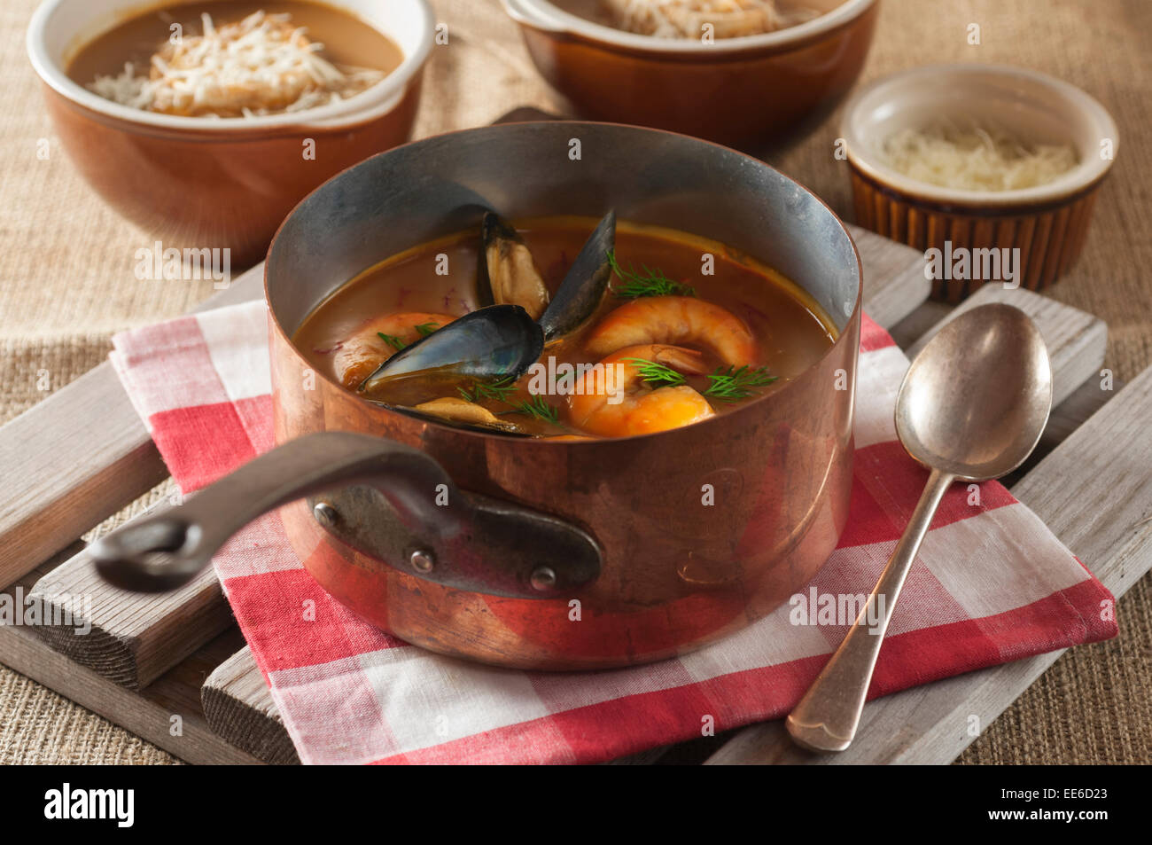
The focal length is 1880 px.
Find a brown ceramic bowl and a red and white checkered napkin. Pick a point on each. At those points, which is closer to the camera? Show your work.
Brown ceramic bowl: at (971, 210), depth ~ 68.6 cm
Red and white checkered napkin: at (603, 710), depth ~ 48.5 cm
Compare the depths: 48.5 < 68.6
Closer to the camera: red and white checkered napkin
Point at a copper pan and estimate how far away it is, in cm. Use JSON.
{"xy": [537, 497], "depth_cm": 45.5}
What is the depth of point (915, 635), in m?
0.50
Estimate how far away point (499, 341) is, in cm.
51.5
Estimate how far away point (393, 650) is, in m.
0.50
